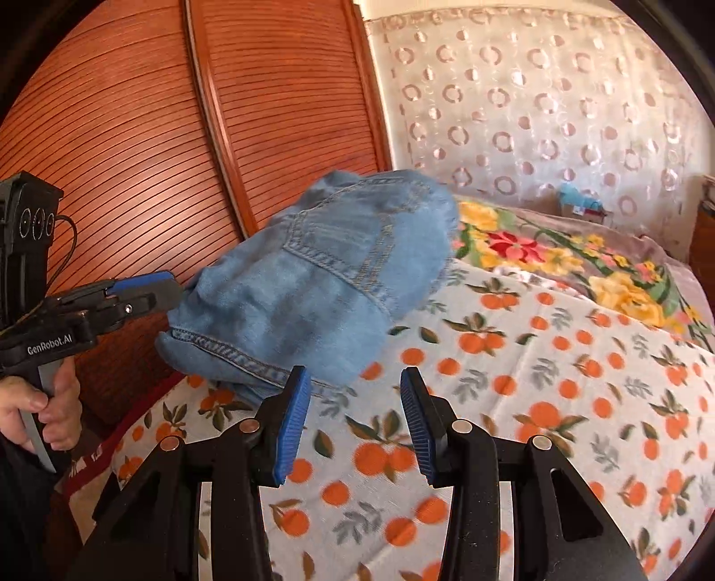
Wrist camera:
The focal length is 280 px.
Can you tell how far the spot at (447, 154) is from the camera?
1) 14.7 inches
2) 63.6 inches
3) 30.5 inches
2) 63.6 inches
How much distance separates the camera from the spot at (130, 241)?
1) 20.2 inches
2) 10.0 inches
1) 20.2 inches
Estimate how far from the lens the spot at (173, 244) is.
1) 24.3 inches
2) 12.2 inches
3) 17.2 inches
4) 34.4 inches
1) 24.3 inches
